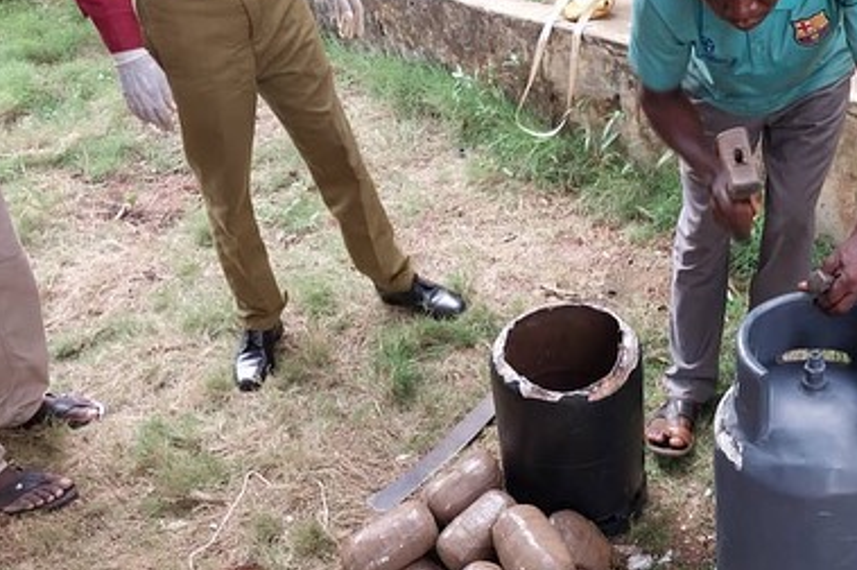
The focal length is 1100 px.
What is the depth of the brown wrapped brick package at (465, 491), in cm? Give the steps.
Edges: (428, 510), (498, 461)
Physical size ~ 20.9 cm
Size in the image = sqrt((498 - 428)**2 + (510 - 461)**2) = 85 px
Distance from the camera = focal length * physical size / size in the image = 1100 * 20.9 / 85 = 270.5 cm
